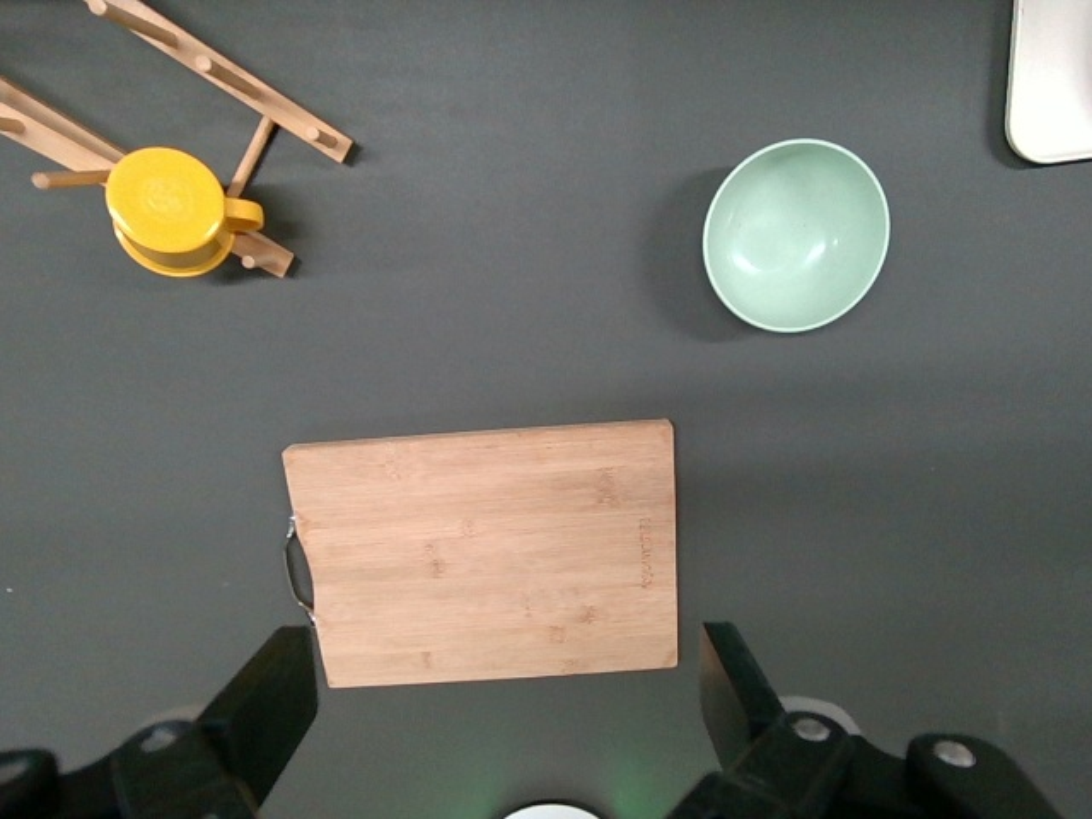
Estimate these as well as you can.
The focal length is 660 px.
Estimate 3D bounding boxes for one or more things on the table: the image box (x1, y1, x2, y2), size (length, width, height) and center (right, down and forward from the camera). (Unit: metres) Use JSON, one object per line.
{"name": "light green bowl", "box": [703, 140, 889, 333], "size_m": [0.134, 0.128, 0.041], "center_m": [0.186, -0.131, 0.505]}

